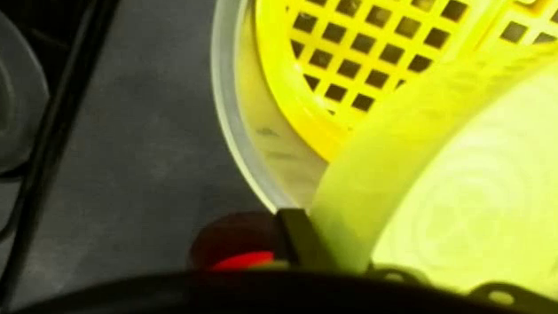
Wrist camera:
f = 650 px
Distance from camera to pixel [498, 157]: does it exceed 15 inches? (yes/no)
No.
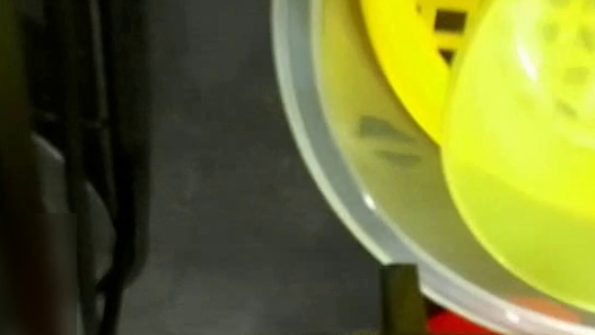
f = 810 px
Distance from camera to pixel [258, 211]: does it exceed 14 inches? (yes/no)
No.
